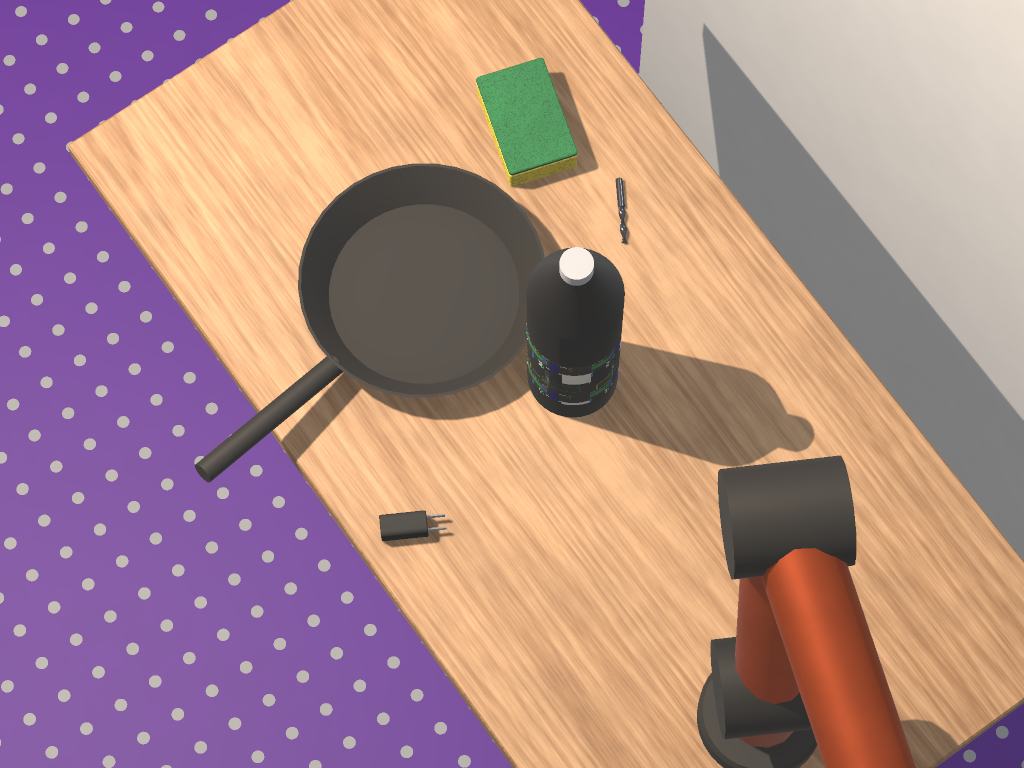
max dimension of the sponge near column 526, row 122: 0.1 m.
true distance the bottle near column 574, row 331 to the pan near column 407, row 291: 0.3 m.
